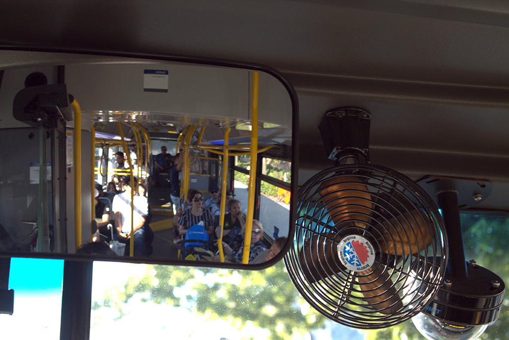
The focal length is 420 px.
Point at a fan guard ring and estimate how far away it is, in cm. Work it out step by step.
Pixel: (382, 231)
Endpoints: (329, 169), (403, 320)
Size in the image = sqrt((403 - 329)^2 + (320 - 169)^2) = 168 px
Actual size: about 18.5 cm
Distance from the camera = focal length * actual size / size in the image = 420 * 18.5 / 168 = 46.2 cm
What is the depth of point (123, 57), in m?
0.447
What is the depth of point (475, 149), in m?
0.606
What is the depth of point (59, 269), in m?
0.660
